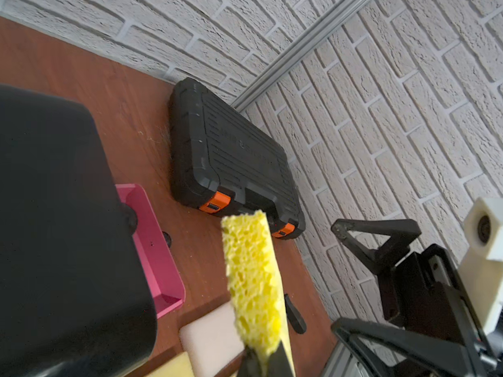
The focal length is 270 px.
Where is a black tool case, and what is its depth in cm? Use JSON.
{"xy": [232, 177], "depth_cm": 52.9}
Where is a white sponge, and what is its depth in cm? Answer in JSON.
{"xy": [211, 341], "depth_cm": 39.0}
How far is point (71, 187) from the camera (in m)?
0.172
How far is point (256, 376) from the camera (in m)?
0.074
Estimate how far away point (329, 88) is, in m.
0.764
